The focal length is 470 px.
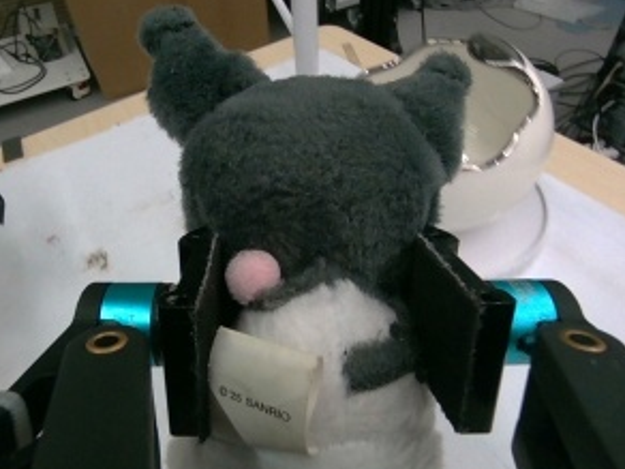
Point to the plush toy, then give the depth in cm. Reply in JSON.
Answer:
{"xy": [315, 202], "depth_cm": 7.9}

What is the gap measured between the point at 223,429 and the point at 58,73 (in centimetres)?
209.1

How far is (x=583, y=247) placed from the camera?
0.34 m

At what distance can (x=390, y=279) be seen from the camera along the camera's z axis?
0.290 feet

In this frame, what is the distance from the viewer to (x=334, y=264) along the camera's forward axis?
0.08 m

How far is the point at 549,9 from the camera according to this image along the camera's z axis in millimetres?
2191

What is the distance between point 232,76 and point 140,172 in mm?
350

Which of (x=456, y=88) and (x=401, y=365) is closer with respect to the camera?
(x=401, y=365)

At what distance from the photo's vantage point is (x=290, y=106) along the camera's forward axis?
0.281 ft

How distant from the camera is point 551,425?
0.07 m

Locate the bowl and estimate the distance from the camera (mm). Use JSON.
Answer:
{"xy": [497, 148], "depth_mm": 268}

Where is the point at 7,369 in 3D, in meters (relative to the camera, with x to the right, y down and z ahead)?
(-0.196, 0.087, 0.278)

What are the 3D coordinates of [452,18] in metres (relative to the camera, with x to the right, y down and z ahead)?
(0.628, -0.980, 2.194)

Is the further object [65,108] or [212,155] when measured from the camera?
[65,108]

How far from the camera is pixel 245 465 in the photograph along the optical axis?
7.7cm

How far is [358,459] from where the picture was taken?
77 millimetres

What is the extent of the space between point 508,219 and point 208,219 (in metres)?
0.29

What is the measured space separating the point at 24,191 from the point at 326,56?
1.181 ft

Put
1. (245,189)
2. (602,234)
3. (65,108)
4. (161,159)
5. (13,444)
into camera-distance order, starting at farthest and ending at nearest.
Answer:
(65,108)
(161,159)
(602,234)
(245,189)
(13,444)
